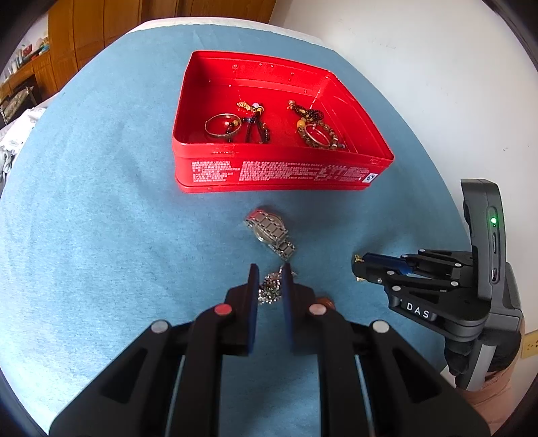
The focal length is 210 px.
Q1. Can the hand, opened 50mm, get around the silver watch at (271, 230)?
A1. yes

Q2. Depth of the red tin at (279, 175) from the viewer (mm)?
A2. 197mm

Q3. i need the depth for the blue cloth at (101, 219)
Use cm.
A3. 15.1cm

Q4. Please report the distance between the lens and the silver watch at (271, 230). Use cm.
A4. 18.5cm

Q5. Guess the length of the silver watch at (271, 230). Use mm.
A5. 54mm

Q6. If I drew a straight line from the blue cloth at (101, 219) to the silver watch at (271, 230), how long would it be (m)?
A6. 0.169m

